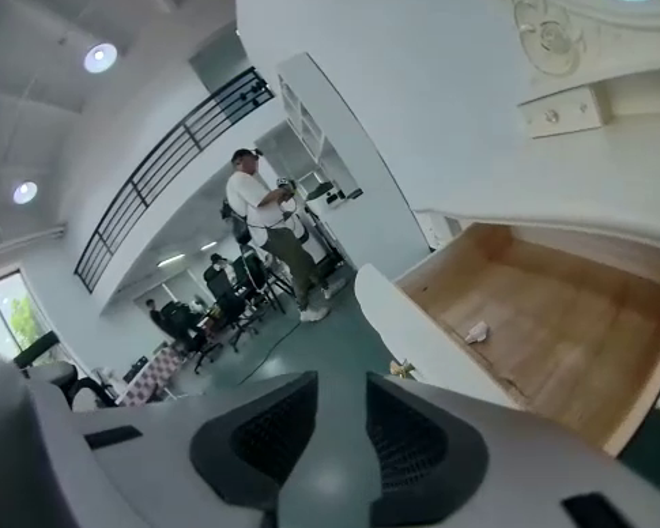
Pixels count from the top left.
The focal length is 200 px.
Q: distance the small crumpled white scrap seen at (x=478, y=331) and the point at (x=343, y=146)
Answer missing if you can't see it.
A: 1.42 m
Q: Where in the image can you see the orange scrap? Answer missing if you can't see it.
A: missing
